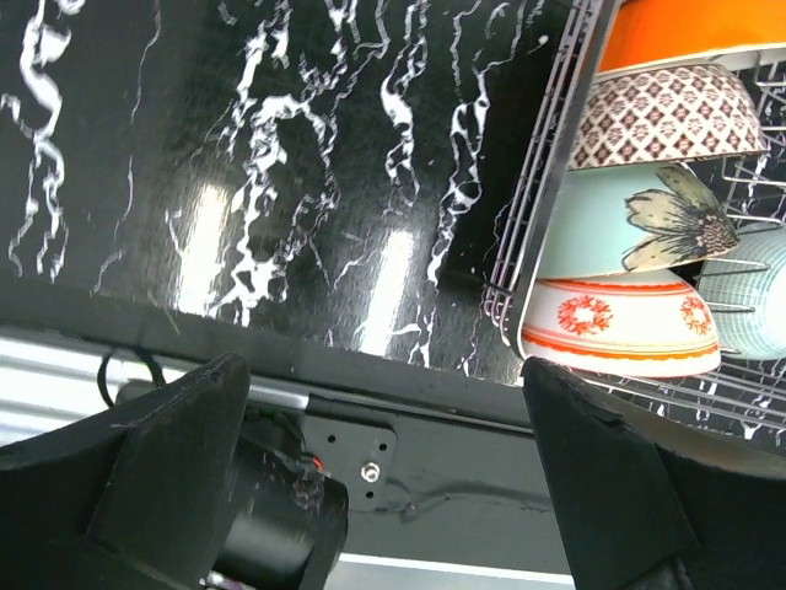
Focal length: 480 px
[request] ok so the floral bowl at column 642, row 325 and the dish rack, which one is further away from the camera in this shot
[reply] dish rack
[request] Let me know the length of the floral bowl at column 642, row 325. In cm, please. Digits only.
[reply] 9.3
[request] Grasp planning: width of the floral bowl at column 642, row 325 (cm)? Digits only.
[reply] 5.0
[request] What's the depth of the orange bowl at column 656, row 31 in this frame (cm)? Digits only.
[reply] 24.1
